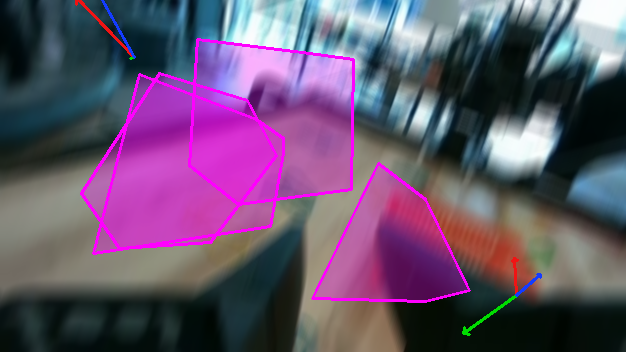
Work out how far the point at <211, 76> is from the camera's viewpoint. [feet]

approx. 13.1 ft

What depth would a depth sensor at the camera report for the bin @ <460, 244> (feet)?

approx. 1.2 ft

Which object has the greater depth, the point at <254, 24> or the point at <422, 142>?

the point at <254, 24>

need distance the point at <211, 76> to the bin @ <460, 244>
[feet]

approx. 13.7 ft

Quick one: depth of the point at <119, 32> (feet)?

approx. 9.7 ft

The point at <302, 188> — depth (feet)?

approx. 1.4 ft

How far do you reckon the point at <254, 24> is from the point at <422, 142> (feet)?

approx. 15.9 ft

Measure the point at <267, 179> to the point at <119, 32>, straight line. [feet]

approx. 11.1 ft

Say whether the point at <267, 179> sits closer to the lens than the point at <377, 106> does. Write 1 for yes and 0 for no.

1

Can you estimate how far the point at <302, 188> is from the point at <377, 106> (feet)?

approx. 8.3 ft

